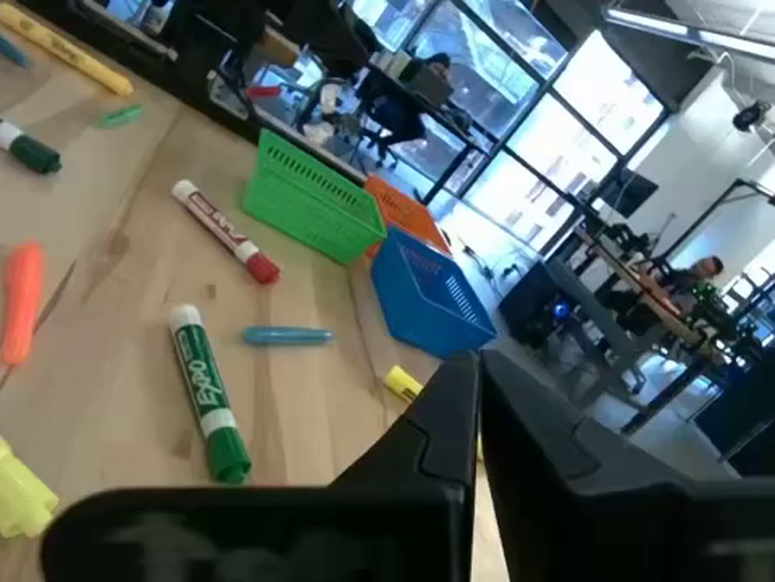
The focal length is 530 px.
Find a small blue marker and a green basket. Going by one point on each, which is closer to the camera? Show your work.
Small blue marker: at (262, 337), depth ≈ 37.0 cm
Green basket: at (301, 196), depth ≈ 51.6 cm
Comparison: 37.0 < 51.6
Closer: small blue marker
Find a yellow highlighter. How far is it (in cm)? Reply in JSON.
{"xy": [60, 42], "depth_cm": 51.0}
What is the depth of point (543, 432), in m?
0.070
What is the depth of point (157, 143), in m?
0.511
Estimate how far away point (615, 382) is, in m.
3.436
